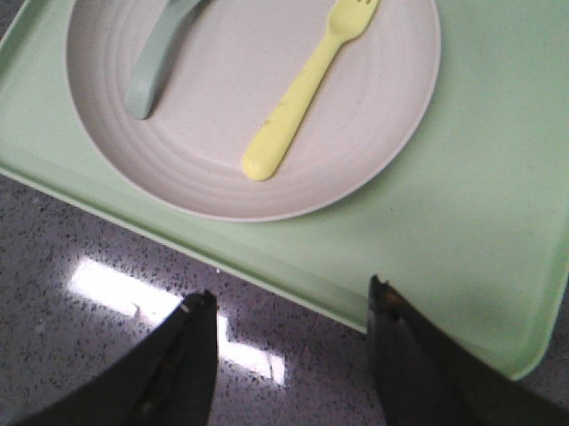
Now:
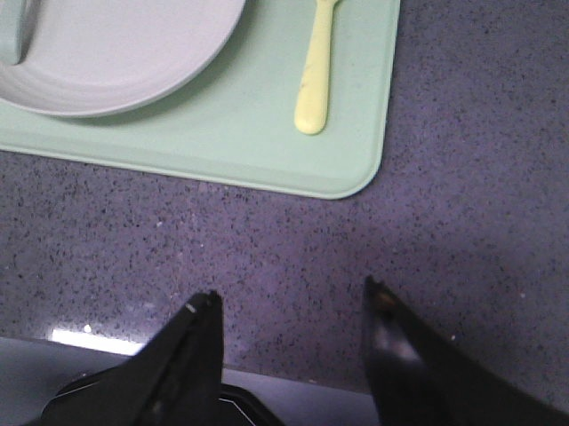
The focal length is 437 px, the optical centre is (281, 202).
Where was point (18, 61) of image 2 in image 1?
[145, 116]
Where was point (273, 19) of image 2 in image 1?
[440, 127]
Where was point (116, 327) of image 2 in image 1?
out of view
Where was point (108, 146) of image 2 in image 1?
[226, 242]
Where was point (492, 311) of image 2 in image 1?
out of view
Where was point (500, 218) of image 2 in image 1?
out of view
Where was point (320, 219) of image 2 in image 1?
hidden
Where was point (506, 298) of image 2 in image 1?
out of view
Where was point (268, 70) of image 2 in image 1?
[423, 190]
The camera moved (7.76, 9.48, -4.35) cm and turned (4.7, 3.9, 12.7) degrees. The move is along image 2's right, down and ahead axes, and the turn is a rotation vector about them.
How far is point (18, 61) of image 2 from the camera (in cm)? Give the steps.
Same point in image 1: (145, 116)
Lens distortion: small
Without the rotation = (145, 116) rotated by (-4.7, -3.9, -12.7) degrees = (101, 186)
Shift in y = 186 - 61 = 125 px
Pixels from centre = 186 - 202 = -16 px
Depth = (focal length · move down - pixels from centre · move ahead) / shift = (437 · 9.48 - (-16) · (-4.35)) / 125 = (4142.76 - 69.6) / 125 = 4073.16 / 125 = 32.6 cm
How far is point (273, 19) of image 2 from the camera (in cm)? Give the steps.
Same point in image 1: (440, 127)
Lens distortion: small
Without the rotation = (440, 127) rotated by (-4.7, -3.9, -12.7) degrees = (390, 136)
Shift in x = 390 - 273 = 117 px
Pixels from centre = 390 - 281 = 109 px
Depth = (focal length · move right - pixels from centre · move ahead) / shift = (437 · 7.76 - 109 · (-4.35)) / 117 = (3391.12 - (-474.15)) / 117 = 3865.27 / 117 = 33.0 cm
